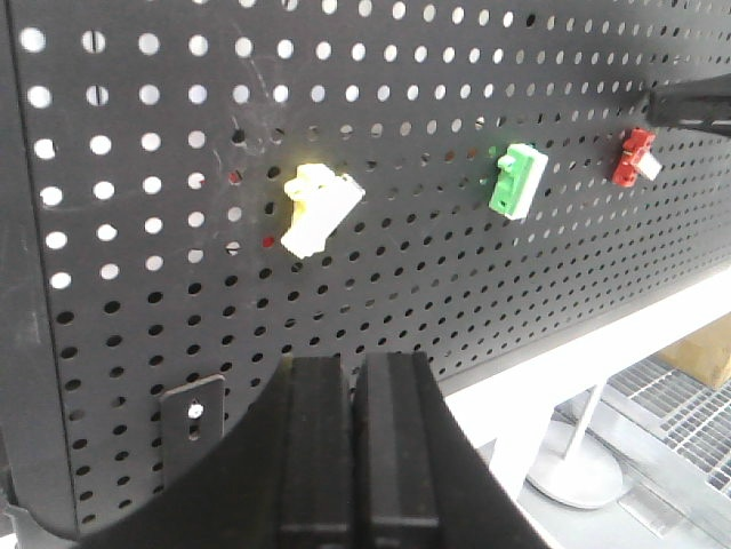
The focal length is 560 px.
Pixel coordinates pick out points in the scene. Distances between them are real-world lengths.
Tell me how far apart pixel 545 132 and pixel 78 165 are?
23.7 centimetres

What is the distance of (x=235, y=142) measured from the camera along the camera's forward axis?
0.698ft

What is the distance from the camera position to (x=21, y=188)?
17.6 centimetres

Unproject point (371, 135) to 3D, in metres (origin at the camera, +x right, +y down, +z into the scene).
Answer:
(0.009, -0.050, 0.245)

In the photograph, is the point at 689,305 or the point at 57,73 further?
the point at 689,305

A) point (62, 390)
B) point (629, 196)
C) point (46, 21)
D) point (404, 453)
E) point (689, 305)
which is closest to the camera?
point (404, 453)

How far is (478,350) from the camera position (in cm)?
39.1

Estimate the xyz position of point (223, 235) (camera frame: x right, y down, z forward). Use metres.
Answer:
(-0.052, -0.006, 0.226)

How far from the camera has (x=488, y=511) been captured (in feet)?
0.228

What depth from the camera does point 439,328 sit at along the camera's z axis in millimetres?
347

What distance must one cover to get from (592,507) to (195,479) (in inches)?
61.54

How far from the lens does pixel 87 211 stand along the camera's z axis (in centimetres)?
19.2

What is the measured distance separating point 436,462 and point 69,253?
162mm

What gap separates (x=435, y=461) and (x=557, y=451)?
1623mm

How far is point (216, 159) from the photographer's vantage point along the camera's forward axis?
20.9 centimetres

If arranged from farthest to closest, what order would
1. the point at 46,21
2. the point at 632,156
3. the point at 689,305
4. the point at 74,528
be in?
1. the point at 689,305
2. the point at 632,156
3. the point at 74,528
4. the point at 46,21

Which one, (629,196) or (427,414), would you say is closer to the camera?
(427,414)

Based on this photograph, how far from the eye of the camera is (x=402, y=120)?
25.0cm

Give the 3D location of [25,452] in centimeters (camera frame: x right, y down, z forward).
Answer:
(-12.8, 8.0, 22.2)

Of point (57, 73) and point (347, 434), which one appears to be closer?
point (347, 434)

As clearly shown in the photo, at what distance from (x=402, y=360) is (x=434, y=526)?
0.129 feet

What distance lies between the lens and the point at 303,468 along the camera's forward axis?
3.01 inches

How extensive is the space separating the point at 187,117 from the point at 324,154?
0.200 feet
